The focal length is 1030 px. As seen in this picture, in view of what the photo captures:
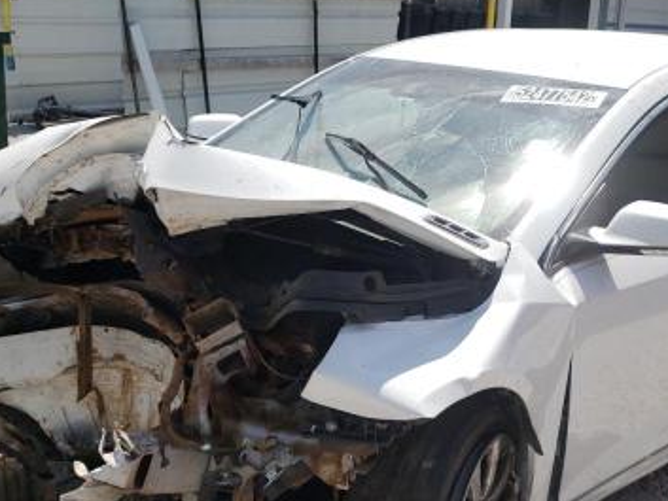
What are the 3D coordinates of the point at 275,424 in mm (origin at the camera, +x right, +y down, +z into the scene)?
(-148, 443, 2614)

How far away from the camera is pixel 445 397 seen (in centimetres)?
241

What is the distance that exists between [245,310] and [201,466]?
412 millimetres

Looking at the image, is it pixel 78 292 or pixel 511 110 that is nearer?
pixel 78 292

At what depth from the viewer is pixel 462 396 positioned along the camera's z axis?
246cm

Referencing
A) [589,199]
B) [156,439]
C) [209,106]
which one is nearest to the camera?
[156,439]

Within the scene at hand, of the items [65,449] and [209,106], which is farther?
[209,106]

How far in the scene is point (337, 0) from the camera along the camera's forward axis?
12236 mm

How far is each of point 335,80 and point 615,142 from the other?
1.29 meters

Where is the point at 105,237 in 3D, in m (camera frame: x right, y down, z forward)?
(-0.64, -0.04, 2.96)

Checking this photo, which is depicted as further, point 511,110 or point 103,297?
point 511,110

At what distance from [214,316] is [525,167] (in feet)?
3.68

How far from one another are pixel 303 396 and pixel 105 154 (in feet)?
2.76

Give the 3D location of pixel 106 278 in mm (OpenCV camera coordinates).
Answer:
(-682, 88, 3166)

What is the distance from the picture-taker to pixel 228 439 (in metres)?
2.61

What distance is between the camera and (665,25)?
26.7 metres

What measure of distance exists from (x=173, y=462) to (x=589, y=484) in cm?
138

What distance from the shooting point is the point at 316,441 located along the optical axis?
2533 millimetres

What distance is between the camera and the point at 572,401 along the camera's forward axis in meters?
2.97

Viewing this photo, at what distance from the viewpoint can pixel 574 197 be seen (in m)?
3.04

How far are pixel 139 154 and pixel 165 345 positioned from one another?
51 cm

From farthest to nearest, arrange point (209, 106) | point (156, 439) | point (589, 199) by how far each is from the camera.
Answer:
1. point (209, 106)
2. point (589, 199)
3. point (156, 439)

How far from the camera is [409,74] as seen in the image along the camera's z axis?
3.86 meters
